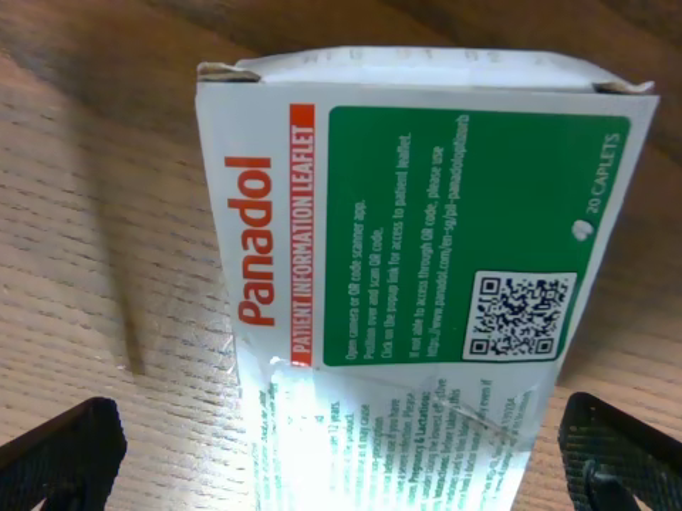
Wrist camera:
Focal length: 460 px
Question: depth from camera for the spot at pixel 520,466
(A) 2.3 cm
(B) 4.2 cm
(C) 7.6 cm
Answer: C

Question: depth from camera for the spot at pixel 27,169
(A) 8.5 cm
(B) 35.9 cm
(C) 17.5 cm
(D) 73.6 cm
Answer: A

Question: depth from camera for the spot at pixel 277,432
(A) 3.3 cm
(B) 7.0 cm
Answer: B

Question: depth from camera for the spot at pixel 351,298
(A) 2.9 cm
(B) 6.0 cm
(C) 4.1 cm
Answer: B

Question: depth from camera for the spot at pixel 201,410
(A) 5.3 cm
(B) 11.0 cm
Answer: B

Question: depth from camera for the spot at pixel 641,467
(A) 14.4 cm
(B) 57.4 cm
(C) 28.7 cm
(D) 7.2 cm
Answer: D

